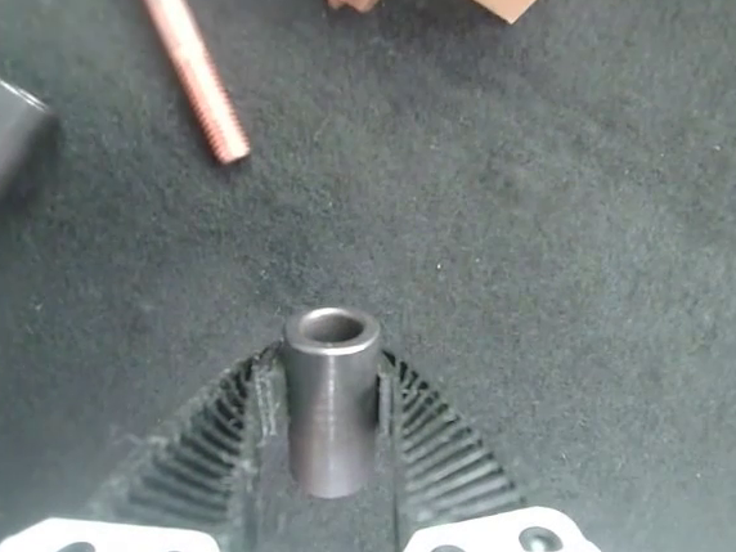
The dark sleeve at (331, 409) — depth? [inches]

Approximately 4.5 inches.

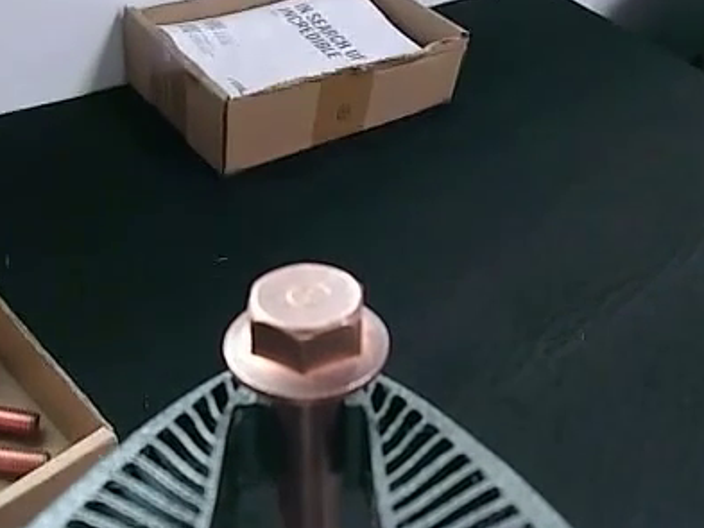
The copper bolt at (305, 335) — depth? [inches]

Approximately 4.5 inches.

